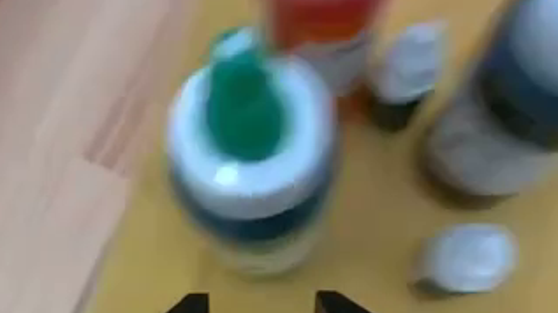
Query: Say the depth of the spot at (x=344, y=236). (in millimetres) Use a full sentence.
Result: In camera coordinates, the spot at (x=344, y=236) has a depth of 185 mm.
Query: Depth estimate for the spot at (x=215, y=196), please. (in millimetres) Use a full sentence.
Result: The spot at (x=215, y=196) has a depth from the camera of 95 mm.
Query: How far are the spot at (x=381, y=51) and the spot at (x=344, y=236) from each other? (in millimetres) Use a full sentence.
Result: distance from the spot at (x=381, y=51) to the spot at (x=344, y=236) is roughly 65 mm
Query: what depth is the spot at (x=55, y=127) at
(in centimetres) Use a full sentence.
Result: The spot at (x=55, y=127) sits 19.9 cm from the camera.
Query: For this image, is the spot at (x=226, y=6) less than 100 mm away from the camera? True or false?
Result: false
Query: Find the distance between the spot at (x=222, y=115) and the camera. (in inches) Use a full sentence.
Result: The range from the camera to the spot at (x=222, y=115) is 3.3 in.
